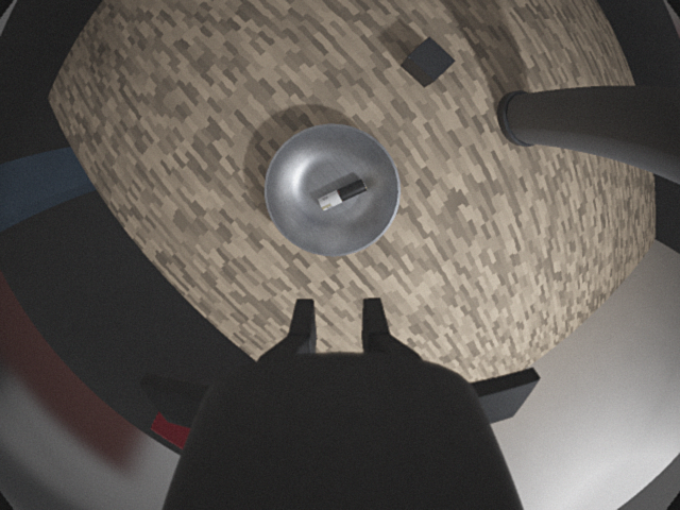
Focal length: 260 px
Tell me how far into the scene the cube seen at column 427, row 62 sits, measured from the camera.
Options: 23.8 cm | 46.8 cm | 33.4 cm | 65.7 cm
23.8 cm

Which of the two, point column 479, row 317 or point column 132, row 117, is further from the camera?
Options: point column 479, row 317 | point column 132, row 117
point column 479, row 317

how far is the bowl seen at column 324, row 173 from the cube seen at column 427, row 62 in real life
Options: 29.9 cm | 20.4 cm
20.4 cm

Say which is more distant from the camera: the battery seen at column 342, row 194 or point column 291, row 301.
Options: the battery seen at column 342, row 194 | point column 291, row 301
point column 291, row 301

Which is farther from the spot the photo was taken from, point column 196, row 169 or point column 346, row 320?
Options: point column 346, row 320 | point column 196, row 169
point column 346, row 320

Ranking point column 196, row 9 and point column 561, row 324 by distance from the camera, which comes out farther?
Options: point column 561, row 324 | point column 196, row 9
point column 561, row 324

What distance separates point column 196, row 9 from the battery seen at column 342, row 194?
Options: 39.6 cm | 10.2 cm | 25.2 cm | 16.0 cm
39.6 cm

